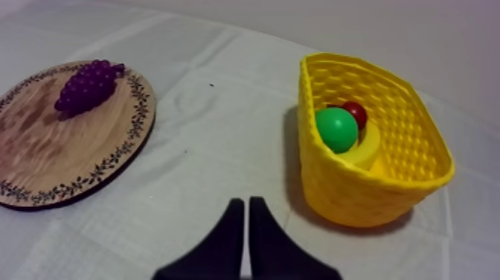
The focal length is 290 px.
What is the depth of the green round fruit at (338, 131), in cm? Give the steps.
Physical span ≈ 6.2 cm
Edges: (328, 107), (347, 150)
Apparent span = √((347 − 328)² + (150 − 107)²) = 47 px
Depth = focal length × physical span / apparent span = 290 × 6.2 / 47 = 38.3 cm
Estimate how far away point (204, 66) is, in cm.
50.0
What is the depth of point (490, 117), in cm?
56.8
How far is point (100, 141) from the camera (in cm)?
33.4
